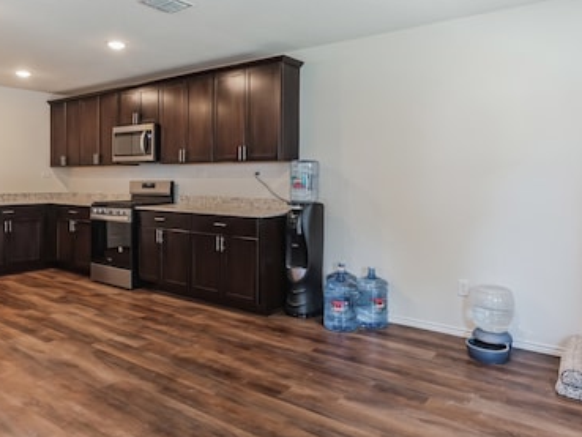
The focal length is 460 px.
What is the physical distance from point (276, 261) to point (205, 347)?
1.18 meters

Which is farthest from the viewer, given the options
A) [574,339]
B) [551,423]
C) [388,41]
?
[388,41]

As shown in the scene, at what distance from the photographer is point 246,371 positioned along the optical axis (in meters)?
3.01

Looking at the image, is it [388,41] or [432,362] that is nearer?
[432,362]

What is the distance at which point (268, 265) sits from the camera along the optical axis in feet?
13.8

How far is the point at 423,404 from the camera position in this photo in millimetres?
2676

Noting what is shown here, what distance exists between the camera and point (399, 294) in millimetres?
4010

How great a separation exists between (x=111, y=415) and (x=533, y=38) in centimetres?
362

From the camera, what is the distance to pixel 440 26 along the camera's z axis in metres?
3.61

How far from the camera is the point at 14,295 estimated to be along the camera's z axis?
15.0ft

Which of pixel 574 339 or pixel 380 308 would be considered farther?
pixel 380 308

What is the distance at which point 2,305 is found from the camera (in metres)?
4.24

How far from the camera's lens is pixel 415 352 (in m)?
3.43

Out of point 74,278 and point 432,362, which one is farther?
point 74,278

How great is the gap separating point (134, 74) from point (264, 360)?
3.74 meters

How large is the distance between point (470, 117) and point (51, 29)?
3.43m

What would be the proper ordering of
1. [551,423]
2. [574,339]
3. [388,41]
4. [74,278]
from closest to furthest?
[551,423]
[574,339]
[388,41]
[74,278]

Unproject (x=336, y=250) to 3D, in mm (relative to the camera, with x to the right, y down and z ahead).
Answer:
(406, 274, 4301)

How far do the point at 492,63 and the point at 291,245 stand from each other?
2163 mm

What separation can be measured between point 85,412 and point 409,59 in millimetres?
3391

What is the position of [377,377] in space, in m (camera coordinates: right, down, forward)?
(0.52, 0.97, 3.00)

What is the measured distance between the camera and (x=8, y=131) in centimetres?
586

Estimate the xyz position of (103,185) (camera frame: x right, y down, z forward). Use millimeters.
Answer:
(-2639, -470, 6224)
